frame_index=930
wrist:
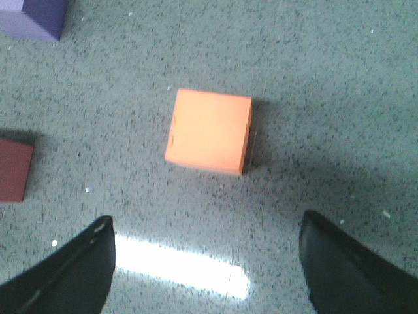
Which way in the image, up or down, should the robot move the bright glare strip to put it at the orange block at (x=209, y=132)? up
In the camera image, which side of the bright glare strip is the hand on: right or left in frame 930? right
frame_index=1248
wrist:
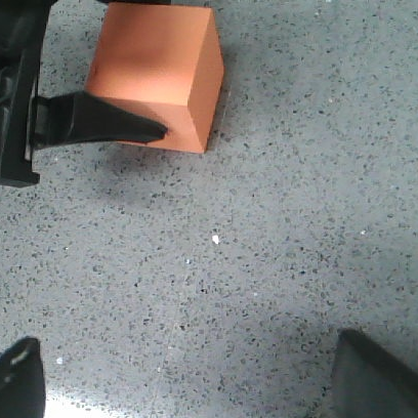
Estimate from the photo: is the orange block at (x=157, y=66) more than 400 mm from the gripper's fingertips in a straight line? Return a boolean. false
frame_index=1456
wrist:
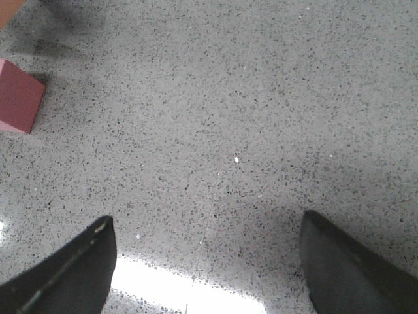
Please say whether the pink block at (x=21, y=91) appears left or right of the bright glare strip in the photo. left
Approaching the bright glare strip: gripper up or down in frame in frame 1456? down
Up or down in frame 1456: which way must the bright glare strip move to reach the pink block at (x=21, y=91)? up
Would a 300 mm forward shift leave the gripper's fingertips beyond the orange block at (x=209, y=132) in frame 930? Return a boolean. true
